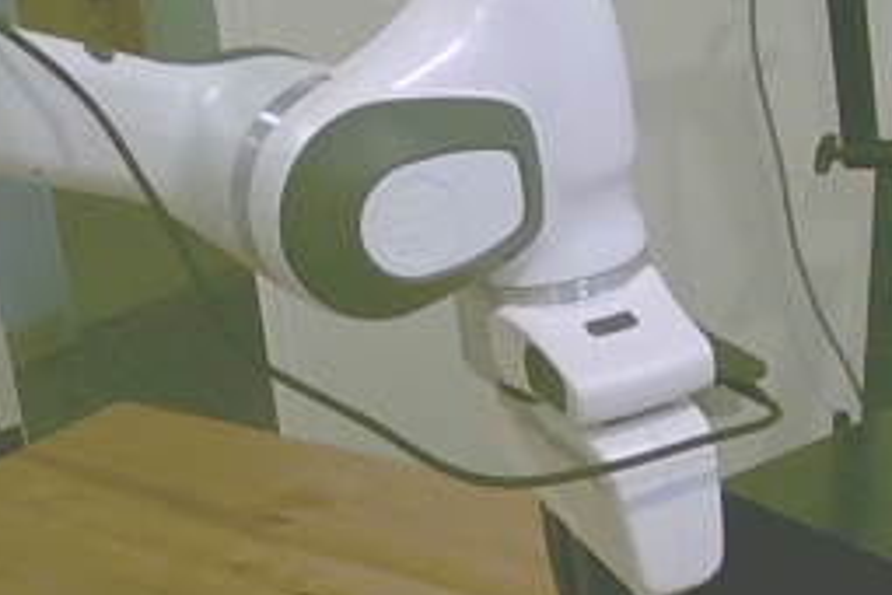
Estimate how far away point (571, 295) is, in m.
0.572
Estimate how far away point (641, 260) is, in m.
0.586
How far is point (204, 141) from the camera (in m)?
0.587
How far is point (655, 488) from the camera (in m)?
0.543
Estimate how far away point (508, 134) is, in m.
0.525
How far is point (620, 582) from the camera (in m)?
0.649
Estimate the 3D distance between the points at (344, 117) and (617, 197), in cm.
13.2
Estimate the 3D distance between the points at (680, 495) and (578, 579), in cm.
12.1
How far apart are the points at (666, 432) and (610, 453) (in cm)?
2.5
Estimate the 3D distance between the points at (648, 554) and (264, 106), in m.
0.235
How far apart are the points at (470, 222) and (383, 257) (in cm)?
3.7
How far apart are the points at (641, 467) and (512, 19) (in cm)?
18.2
